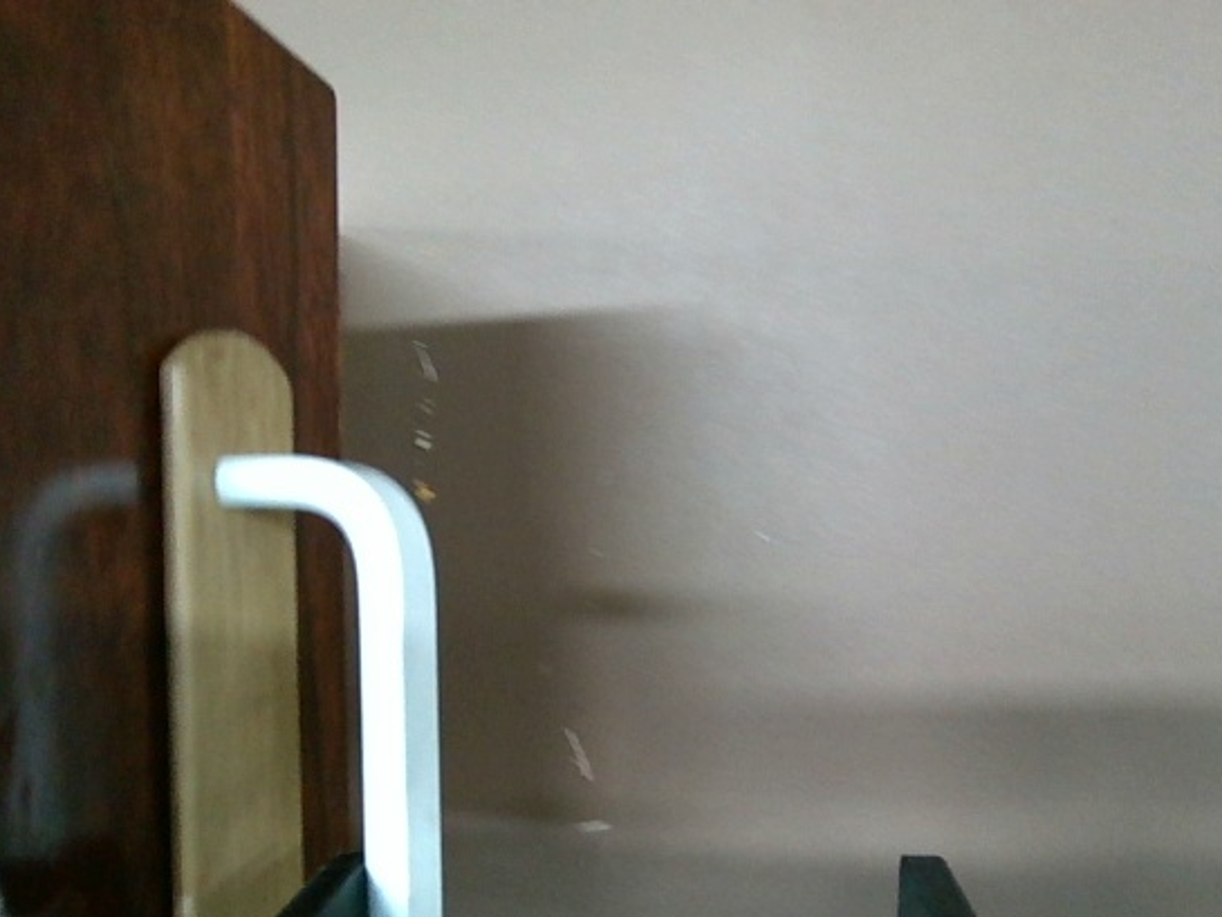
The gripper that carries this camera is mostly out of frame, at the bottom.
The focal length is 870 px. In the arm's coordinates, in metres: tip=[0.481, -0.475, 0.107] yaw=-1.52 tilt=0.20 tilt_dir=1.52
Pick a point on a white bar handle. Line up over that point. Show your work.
White bar handle: pixel (404, 740)
Spot straight below the gripper: (740, 717)
Offset right in the picture ≈ -0.029 m
Offset up in the picture ≈ 0.035 m, after correcting for the viewing angle (in raw pixels, the point is below the landing spot)
Picture right, in the arm's axes = (cos(yaw), sin(yaw)) = (cos(-1.52), sin(-1.52)) = (0.051, -0.999)
Picture up, in the arm's axes = (-sin(yaw), cos(yaw)) = (0.999, 0.051)
Move = offset right · picture right + offset up · picture up = -0.029 · (0.051, -0.999) + 0.035 · (0.999, 0.051) = (0.033, 0.031) m
Target = tip + move = (0.481, -0.475) + (0.033, 0.031) = (0.514, -0.444) m
Distance to move = √(0.033² + 0.031²) = 0.045 m
Already lined up (within 0.02 m)? 0.045 ≥ 0.02, so no
